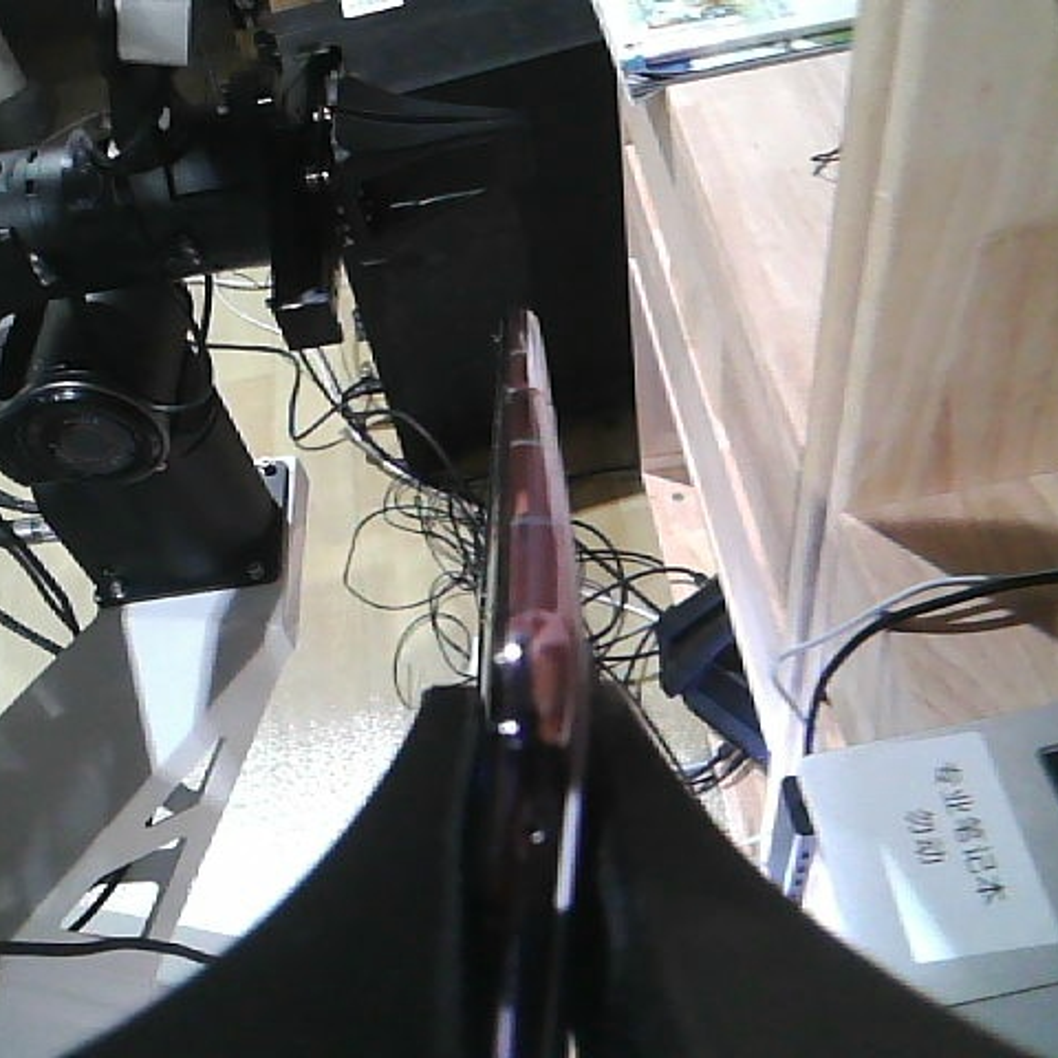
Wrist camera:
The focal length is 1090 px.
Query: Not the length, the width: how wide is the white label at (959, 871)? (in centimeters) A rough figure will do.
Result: 5cm.
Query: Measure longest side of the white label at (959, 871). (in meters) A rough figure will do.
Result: 0.08m.
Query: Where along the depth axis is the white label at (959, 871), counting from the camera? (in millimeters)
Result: 396mm.
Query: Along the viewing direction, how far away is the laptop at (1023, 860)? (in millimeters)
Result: 395mm.
